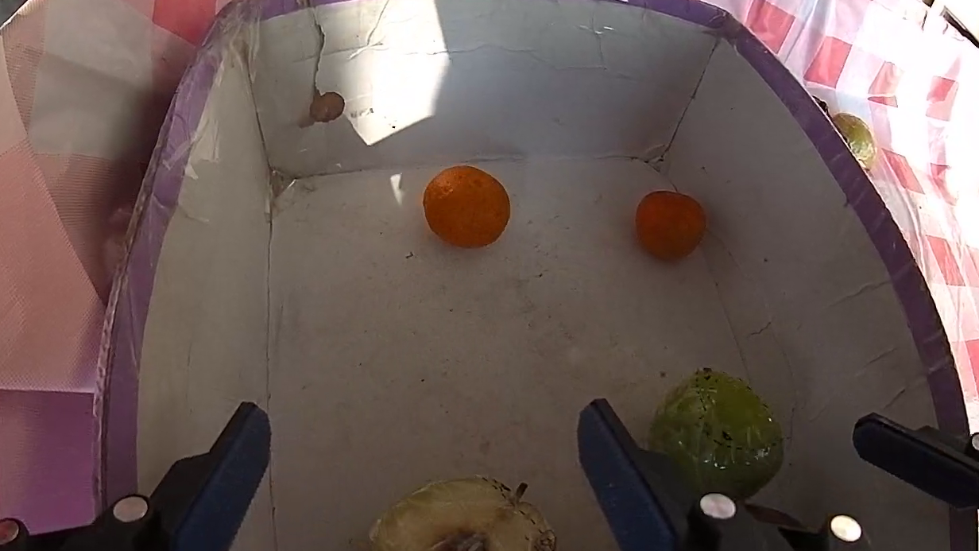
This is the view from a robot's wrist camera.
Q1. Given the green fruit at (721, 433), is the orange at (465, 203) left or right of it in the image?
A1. left

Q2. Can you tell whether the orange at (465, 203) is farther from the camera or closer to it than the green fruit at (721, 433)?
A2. farther

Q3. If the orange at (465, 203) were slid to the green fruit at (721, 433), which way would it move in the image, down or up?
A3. down

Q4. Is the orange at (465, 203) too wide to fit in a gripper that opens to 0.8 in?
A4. yes

